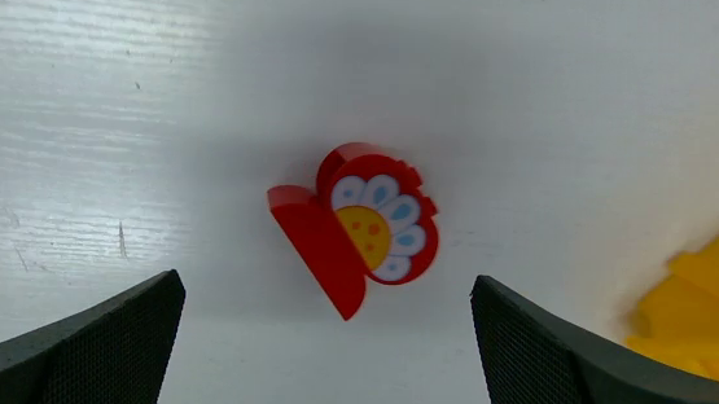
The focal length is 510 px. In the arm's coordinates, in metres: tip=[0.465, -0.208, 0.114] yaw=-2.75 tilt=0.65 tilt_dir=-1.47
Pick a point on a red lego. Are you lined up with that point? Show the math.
Red lego: pixel (358, 228)
Where the gripper would land if it went straight down: (299, 223)
Gap right in the picture ≈ 0.025 m
Gap up in the picture ≈ -0.003 m
Picture right, in the arm's axes = (cos(yaw), sin(yaw)) = (cos(-2.75), sin(-2.75)) = (-0.924, -0.382)
Picture up, in the arm's axes = (-sin(yaw), cos(yaw)) = (0.382, -0.924)
Move = gap right * picture right + gap up * picture up = 0.025 * (-0.924, -0.382) + (-0.003) * (0.382, -0.924) = (-0.024, -0.007) m
Target = tip + move = (0.465, -0.208) + (-0.024, -0.007) = (0.441, -0.215) m
Length of the move = sqrt((-0.024)^2 + (-0.007)^2) = 0.025 m
Lined up (within 0.02 m)? 0.025 >= 0.02, so no
